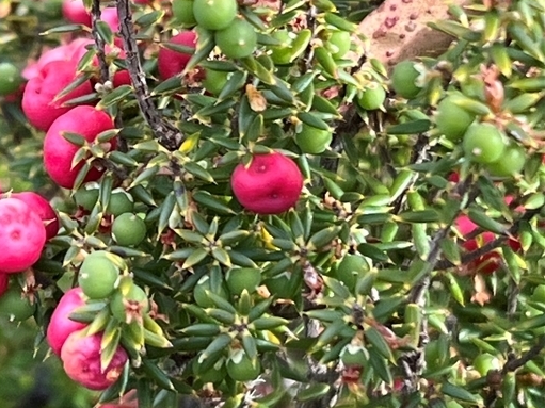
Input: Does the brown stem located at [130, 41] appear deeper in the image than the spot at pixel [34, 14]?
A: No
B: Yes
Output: A
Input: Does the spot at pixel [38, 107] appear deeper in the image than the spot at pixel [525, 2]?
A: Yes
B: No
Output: A
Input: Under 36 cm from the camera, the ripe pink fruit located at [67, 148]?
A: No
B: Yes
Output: B
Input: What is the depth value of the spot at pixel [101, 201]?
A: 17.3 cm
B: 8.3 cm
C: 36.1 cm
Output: A
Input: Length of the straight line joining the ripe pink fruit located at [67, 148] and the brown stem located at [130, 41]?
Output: 1.6 cm
